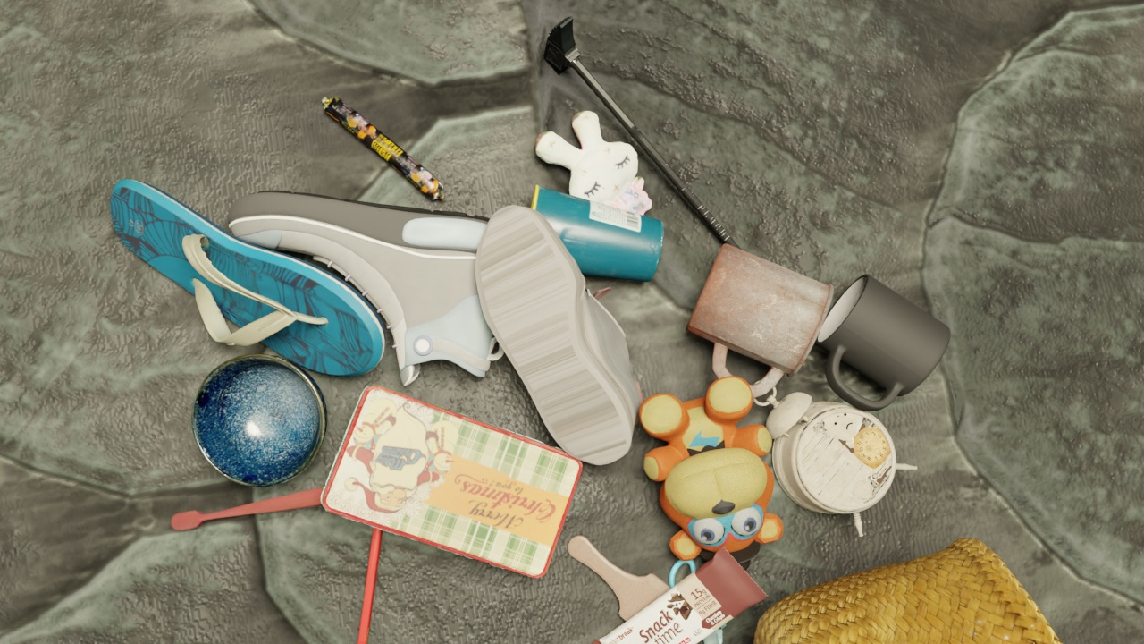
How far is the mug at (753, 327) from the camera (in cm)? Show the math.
Edges: (805, 276), (754, 395)
Real span ≈ 11.7 cm
Span in the image = √((805 − 754)² + (395 − 276)²) = 129 px
Focal length ≈ 820 px
Depth = focal length × real span / span in the image = 820 × 11.7 / 129 = 74.4 cm
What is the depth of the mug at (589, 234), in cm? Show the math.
Edges: (531, 207), (662, 243)
Real span ≈ 12.5 cm
Span in the image = √((662 − 531)² + (243 − 207)²) = 136 px
Depth = focal length × real span / span in the image = 820 × 12.5 / 136 = 75.4 cm
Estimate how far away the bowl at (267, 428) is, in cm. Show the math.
Edges: (191, 420), (326, 420)
Real span ≈ 11.9 cm
Span in the image = 326 − 191 = 135 px
Depth = focal length × real span / span in the image = 820 × 11.9 / 135 = 72.3 cm
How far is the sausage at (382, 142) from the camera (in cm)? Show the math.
Edges: (323, 98), (443, 198)
Real span ≈ 15.0 cm
Span in the image = √((443 − 323)² + (198 − 98)²) = 156 px
Depth = focal length × real span / span in the image = 820 × 15.0 / 156 = 78.8 cm
